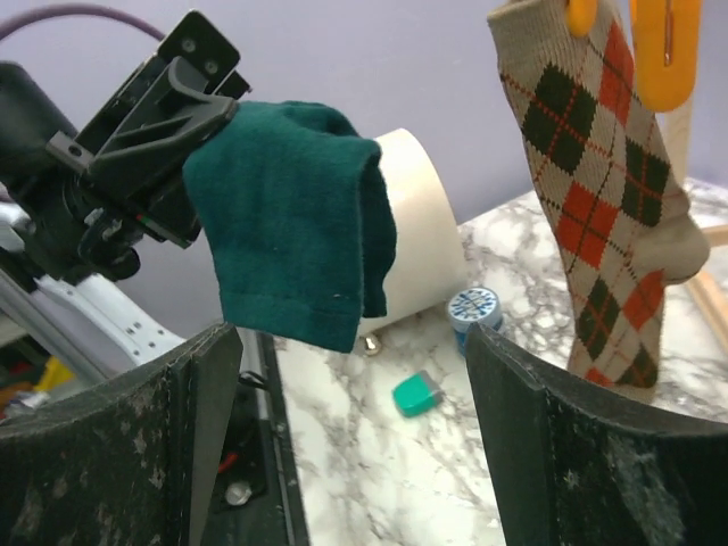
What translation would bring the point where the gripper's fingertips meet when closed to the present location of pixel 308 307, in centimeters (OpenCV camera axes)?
(-1.7, -0.7, 2.1)

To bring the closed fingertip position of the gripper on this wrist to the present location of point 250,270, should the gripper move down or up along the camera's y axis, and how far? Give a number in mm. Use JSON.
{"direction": "up", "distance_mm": 22}

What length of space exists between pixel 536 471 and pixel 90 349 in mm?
865

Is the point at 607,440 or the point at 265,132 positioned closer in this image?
the point at 607,440

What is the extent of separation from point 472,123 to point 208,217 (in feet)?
2.308

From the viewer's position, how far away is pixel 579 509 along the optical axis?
0.069 metres

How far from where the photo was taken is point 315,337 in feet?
0.564

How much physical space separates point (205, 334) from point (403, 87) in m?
0.684

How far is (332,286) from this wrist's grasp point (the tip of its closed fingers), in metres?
0.023

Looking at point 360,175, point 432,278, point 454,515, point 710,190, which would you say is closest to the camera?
point 360,175

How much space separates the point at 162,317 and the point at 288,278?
72.0 cm

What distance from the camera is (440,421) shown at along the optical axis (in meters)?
0.512

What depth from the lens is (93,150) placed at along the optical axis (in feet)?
0.768

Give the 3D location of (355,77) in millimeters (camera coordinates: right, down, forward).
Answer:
(-19, -310, 694)

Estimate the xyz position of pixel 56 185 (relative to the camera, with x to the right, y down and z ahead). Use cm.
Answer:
(-20.0, -5.8, 28.2)

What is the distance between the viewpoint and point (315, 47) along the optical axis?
0.657 m

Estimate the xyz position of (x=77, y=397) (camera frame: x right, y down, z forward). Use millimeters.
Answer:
(-57, 24, 87)

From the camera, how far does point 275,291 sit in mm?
174

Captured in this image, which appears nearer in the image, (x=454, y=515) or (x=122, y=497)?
(x=122, y=497)

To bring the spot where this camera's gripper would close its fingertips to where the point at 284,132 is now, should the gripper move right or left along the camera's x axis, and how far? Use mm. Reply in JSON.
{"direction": "left", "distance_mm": 24}

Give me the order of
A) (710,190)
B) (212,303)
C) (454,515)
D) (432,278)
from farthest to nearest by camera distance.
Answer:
(212,303)
(710,190)
(432,278)
(454,515)

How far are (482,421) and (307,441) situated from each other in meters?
0.470

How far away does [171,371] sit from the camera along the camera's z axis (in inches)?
3.96

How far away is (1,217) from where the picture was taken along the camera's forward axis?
0.391 m

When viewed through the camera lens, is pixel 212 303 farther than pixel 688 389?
Yes

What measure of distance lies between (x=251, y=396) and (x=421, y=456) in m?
0.262

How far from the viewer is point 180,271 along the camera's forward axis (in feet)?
2.528
